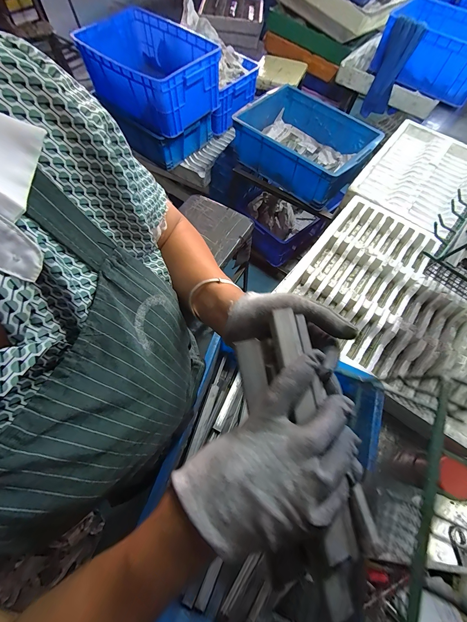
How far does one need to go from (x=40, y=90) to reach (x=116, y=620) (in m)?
0.369

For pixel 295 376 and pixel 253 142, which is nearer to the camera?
pixel 295 376

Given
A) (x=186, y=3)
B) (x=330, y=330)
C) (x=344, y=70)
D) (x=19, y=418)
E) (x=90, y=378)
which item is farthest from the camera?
(x=344, y=70)

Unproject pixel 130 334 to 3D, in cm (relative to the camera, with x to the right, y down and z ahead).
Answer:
(-9.1, 2.1, 23.2)

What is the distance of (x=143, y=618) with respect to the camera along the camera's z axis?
0.594ft

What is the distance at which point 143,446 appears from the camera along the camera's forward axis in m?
0.278

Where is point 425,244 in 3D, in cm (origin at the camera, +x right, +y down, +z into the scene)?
(56.9, -19.6, 78.0)

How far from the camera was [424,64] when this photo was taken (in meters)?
1.197

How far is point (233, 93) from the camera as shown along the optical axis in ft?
4.064

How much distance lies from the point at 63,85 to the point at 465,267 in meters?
0.652

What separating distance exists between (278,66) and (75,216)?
186.7 cm

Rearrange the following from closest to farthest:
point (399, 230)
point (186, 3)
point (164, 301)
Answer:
point (164, 301) < point (399, 230) < point (186, 3)

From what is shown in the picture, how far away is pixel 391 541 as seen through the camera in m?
0.504

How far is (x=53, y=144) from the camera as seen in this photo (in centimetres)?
18.6

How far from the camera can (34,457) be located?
17.6cm

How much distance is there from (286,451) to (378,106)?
1843 mm

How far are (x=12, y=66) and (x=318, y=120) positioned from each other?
1.243 metres

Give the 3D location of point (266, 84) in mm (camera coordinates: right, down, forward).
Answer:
(175, -1218, 1410)

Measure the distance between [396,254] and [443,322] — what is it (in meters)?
0.254

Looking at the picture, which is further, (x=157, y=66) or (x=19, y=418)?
(x=157, y=66)

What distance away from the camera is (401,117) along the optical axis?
2060 millimetres

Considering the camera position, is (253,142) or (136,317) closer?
(136,317)

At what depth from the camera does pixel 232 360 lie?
65.1 cm
